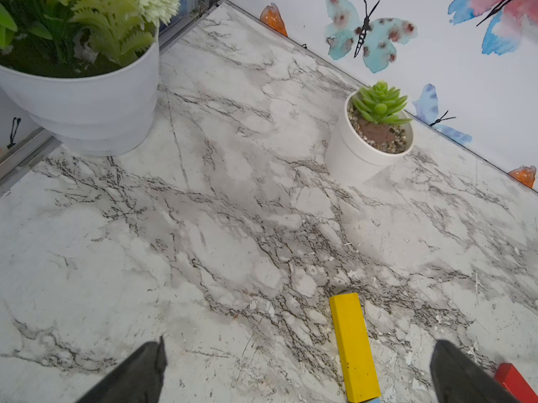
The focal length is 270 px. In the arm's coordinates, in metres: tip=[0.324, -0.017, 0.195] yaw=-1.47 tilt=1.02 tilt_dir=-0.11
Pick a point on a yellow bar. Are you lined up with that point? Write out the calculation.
Yellow bar: pixel (360, 375)
Going straight down, the gripper lands at: (224, 359)
Error right in the image ≈ 0.127 m
Error up in the image ≈ -0.013 m
Image right, in the arm's axes = (cos(yaw), sin(yaw)) = (cos(-1.47), sin(-1.47)) = (0.101, -0.995)
Image up, in the arm's axes = (-sin(yaw), cos(yaw)) = (0.995, 0.101)
Move = error right × image right + error up × image up = 0.127 × (0.101, -0.995) + (-0.013) × (0.995, 0.101) = (0.000, -0.128) m
Target = tip + move = (0.324, -0.017) + (0.000, -0.128) = (0.324, -0.145) m
Length of the move = √(0.000² + (-0.128)²) = 0.128 m
Lined up (within 0.02 m)? 0.128 ≥ 0.02, so no
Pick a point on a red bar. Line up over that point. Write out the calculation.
Red bar: pixel (509, 377)
Going straight down, the gripper lands at: (224, 359)
Error right in the image ≈ 0.317 m
Error up in the image ≈ -0.017 m
Image right, in the arm's axes = (cos(yaw), sin(yaw)) = (cos(-1.47), sin(-1.47)) = (0.101, -0.995)
Image up, in the arm's axes = (-sin(yaw), cos(yaw)) = (0.995, 0.101)
Move = error right × image right + error up × image up = 0.317 × (0.101, -0.995) + (-0.017) × (0.995, 0.101) = (0.015, -0.317) m
Target = tip + move = (0.324, -0.017) + (0.015, -0.317) = (0.339, -0.334) m
Length of the move = √(0.015² + (-0.317)²) = 0.317 m
Lined up before the move (within 0.02 m)? 0.317 ≥ 0.02, so no
